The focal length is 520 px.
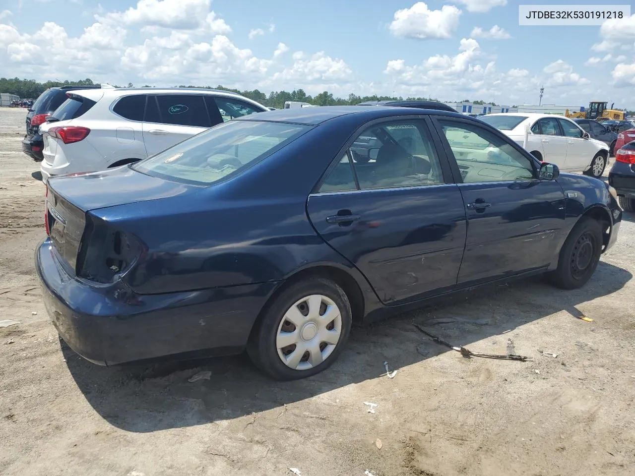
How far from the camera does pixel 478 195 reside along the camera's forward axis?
12.8ft

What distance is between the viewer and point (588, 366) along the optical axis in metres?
3.57

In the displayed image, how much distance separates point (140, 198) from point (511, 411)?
2.41 metres

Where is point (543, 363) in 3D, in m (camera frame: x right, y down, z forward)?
(1.56, 0.87, 3.59)

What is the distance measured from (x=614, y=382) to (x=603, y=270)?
272 cm

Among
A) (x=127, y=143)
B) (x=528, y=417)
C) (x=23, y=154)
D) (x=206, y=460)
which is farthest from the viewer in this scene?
(x=23, y=154)

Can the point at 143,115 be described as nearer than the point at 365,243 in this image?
No

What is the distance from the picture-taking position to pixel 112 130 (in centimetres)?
658

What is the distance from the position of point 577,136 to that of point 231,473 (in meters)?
12.2

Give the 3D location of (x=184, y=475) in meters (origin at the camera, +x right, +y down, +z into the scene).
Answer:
(-0.61, 1.09, 2.39)

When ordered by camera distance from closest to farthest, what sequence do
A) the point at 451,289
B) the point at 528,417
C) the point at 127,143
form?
the point at 528,417, the point at 451,289, the point at 127,143

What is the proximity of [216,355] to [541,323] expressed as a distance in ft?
9.08

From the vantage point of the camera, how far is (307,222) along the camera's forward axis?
302 centimetres

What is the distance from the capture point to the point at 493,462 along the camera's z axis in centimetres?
260

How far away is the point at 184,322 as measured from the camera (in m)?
2.68

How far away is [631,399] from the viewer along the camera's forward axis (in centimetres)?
318

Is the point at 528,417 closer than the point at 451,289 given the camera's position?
Yes

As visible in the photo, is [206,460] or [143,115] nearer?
[206,460]

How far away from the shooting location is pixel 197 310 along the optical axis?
2693 mm

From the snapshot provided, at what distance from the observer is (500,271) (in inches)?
165

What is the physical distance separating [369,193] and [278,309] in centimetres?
98

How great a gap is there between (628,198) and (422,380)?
7.19m

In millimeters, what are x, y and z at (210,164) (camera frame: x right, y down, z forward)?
(-692, -475, 3357)
